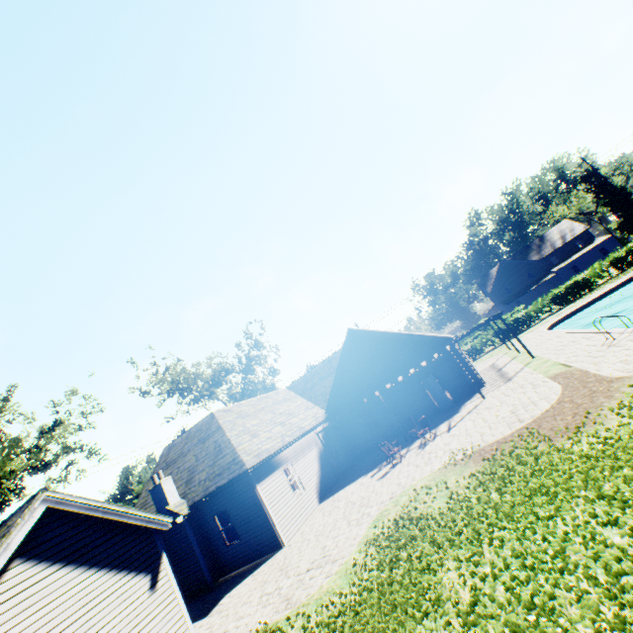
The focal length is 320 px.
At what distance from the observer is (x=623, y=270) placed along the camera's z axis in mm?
31297

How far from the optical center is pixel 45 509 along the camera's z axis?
8.21m

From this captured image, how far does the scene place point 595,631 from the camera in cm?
351

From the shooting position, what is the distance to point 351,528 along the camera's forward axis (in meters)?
10.8

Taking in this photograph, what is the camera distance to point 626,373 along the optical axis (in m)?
9.30

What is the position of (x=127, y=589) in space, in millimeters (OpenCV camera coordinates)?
(-5101, 7365, 8523)

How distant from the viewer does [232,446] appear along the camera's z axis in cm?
1631

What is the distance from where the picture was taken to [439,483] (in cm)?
995

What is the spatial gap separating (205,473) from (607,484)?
1619cm

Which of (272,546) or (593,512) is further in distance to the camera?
(272,546)

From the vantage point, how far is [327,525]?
1252cm

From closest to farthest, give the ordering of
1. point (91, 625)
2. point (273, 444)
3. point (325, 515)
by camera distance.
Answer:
point (91, 625), point (325, 515), point (273, 444)

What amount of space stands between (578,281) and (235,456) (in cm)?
3676

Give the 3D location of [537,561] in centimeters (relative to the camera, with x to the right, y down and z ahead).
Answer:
(339, 376, 486)

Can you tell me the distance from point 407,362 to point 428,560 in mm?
15379

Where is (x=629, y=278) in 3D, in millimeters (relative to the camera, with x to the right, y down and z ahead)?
(24912, -3030, 25188)

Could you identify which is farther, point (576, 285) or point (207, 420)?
point (576, 285)

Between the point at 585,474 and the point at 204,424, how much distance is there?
20.1 m

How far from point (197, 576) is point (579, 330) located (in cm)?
2346

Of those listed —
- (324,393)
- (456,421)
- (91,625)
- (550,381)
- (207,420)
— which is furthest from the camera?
(324,393)

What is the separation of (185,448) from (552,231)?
3131 inches

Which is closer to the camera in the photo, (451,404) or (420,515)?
(420,515)

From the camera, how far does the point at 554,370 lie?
46.0 feet
